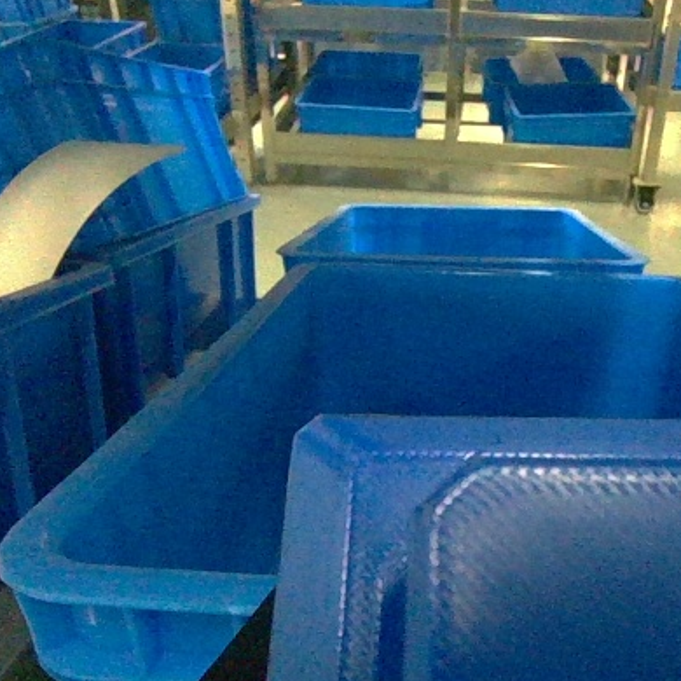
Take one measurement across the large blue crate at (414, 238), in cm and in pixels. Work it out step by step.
True span ≈ 32.1 cm
Edges: (299, 237), (617, 240)
Span in the image = √((617 − 299)² + (240 − 237)²) = 318 px
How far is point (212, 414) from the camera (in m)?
0.309
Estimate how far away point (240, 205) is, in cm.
88.4
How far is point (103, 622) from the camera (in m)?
0.176
